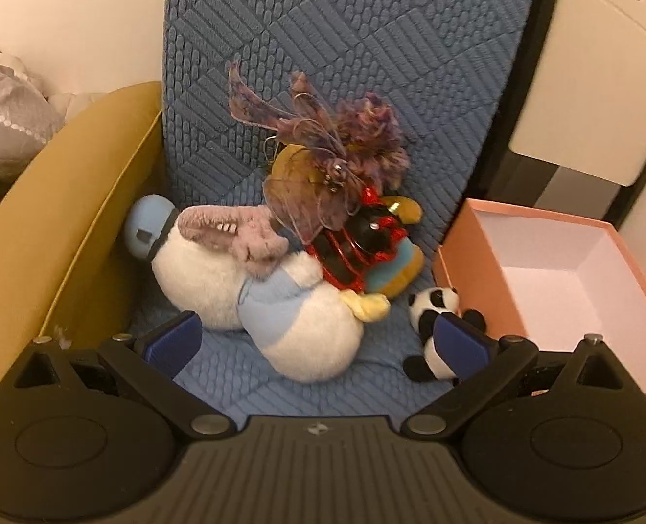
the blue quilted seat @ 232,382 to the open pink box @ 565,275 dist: 540 millimeters
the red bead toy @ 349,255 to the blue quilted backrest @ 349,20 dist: 229 millimeters
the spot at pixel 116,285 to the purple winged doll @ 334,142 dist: 254 millimeters
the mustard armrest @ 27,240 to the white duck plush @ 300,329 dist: 244 millimeters
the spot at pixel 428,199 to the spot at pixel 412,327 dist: 157 millimeters
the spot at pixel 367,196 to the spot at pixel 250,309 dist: 152 millimeters
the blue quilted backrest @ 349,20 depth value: 294 millimeters
